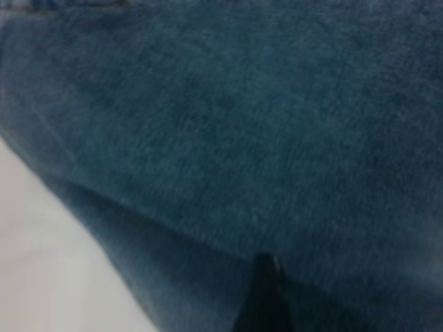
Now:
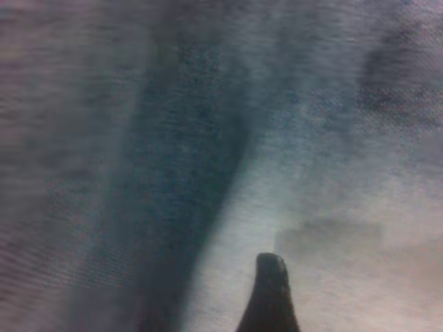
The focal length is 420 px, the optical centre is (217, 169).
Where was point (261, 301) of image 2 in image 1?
on the gripper
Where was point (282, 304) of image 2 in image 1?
on the gripper
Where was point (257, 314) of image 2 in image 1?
on the gripper
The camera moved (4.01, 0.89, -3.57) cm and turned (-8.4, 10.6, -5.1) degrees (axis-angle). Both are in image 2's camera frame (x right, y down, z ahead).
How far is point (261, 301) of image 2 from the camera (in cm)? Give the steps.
In image 1: it moves with the camera, so can't triangulate
Depth ≈ 9.7 cm
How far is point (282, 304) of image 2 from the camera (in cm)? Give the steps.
In image 1: it moves with the camera, so can't triangulate
Depth ≈ 9.5 cm
